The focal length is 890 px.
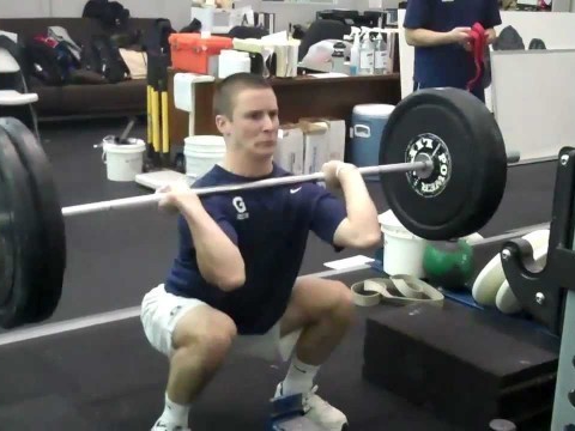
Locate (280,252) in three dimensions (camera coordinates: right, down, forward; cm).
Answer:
(-2, 9, 216)

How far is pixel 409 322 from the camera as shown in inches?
103

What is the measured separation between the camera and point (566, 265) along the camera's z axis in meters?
1.61

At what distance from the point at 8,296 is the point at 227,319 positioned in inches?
22.3

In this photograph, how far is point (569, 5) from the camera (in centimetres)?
852

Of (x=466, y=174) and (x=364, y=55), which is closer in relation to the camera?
(x=466, y=174)

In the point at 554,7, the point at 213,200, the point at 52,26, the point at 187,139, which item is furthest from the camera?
the point at 554,7

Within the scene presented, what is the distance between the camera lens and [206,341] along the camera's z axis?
200cm

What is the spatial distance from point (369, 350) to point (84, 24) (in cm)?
502

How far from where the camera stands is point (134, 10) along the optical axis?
24.4 ft

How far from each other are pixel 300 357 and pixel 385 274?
129 cm

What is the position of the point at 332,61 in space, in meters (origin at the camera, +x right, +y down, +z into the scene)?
(0.30, -1.03, 5.94)

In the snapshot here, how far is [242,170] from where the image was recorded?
2.10 m

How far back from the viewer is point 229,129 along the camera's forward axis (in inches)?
82.5

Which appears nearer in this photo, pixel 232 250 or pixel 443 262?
pixel 232 250

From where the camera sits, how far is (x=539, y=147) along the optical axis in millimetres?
5741

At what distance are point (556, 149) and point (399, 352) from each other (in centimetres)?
368

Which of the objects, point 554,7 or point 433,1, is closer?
point 433,1

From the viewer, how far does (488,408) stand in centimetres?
234

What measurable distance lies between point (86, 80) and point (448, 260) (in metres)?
3.89

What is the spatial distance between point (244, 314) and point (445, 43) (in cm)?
200

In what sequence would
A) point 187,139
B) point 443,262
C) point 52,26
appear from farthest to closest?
1. point 52,26
2. point 187,139
3. point 443,262

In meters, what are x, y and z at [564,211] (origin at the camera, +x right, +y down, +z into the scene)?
(0.53, -0.01, 1.69)
